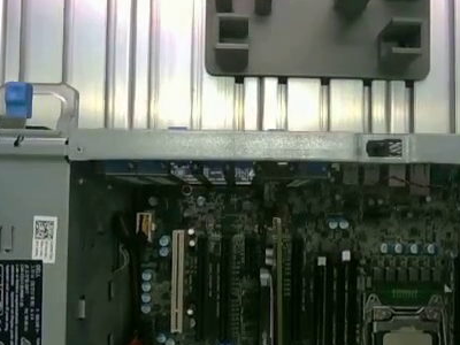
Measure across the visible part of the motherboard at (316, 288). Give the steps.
Actual size ≈ 27.3 cm
Edge pixels: (138, 290), (452, 287)
Size in pixels = √((452 − 138)² + (290 − 287)²) = 314 px
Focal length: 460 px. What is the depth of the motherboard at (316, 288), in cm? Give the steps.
Distance from the camera = focal length × actual size / size in pixels = 460 × 27.3 / 314 = 40.0 cm
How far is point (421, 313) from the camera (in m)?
0.39
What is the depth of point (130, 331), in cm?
37.8
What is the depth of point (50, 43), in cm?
41.8
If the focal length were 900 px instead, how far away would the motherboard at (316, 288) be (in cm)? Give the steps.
Distance from the camera = focal length × actual size / size in pixels = 900 × 27.3 / 314 = 78.2 cm
